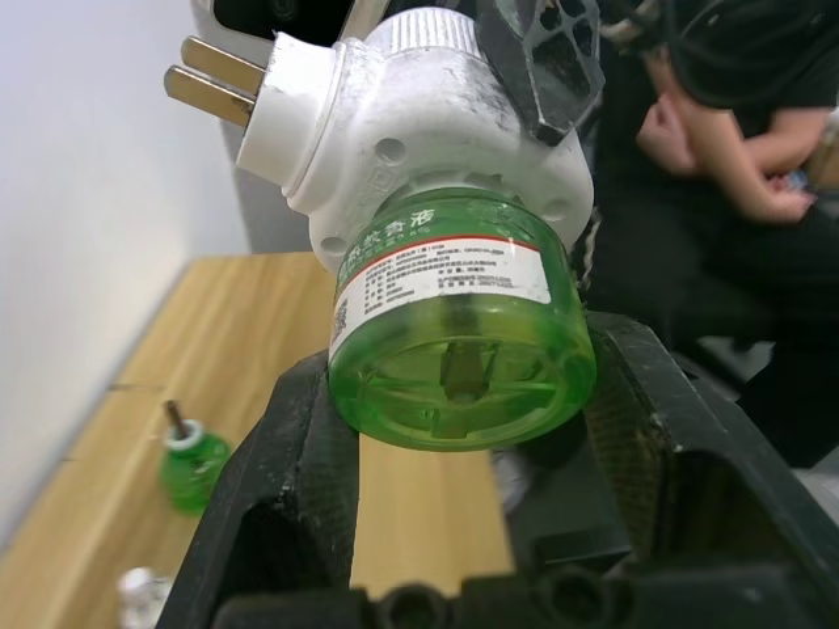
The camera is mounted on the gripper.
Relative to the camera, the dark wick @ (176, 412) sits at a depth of 31 centimeters.
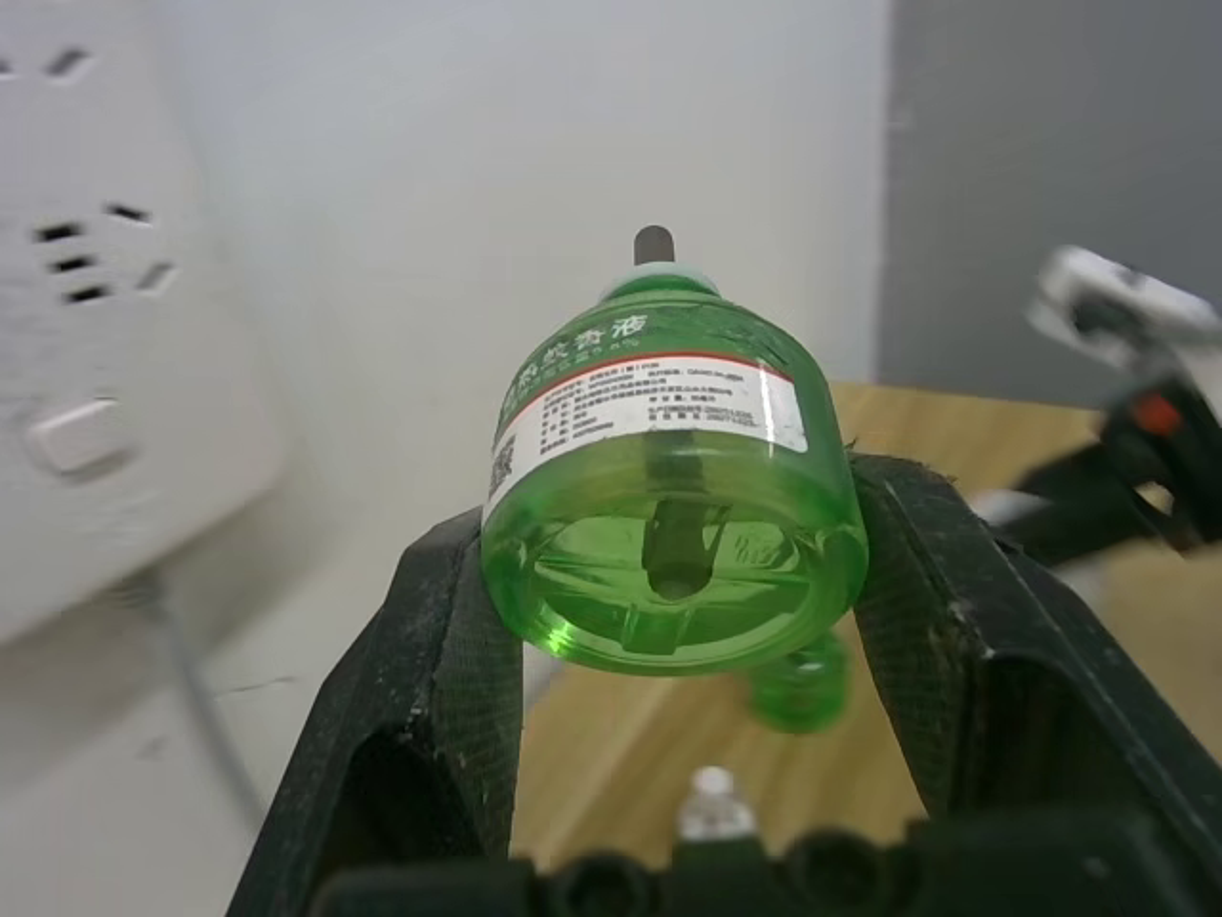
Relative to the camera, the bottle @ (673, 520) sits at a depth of 8 centimeters.
